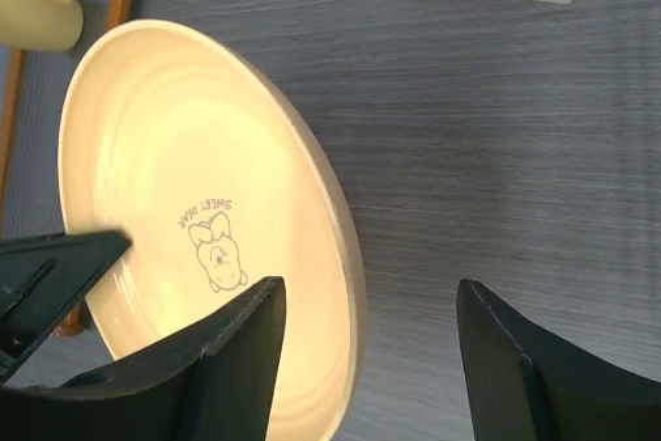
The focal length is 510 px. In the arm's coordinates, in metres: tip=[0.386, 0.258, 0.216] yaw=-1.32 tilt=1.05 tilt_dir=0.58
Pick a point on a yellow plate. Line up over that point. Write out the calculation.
Yellow plate: pixel (186, 152)
Going straight down, the gripper lands at: (525, 283)
Gap right in the picture ~ -0.114 m
Gap up in the picture ~ 0.060 m
Picture right, in the arm's axes = (cos(yaw), sin(yaw)) = (cos(-1.32), sin(-1.32)) = (0.248, -0.969)
Picture up, in the arm's axes = (-sin(yaw), cos(yaw)) = (0.969, 0.248)
Move = gap right * picture right + gap up * picture up = -0.114 * (0.248, -0.969) + 0.060 * (0.969, 0.248) = (0.030, 0.125) m
Target = tip + move = (0.386, 0.258) + (0.030, 0.125) = (0.416, 0.383) m
Length of the move = sqrt(0.030**2 + 0.125**2) = 0.129 m
Lined up already (within 0.02 m)? 0.129 >= 0.02, so no
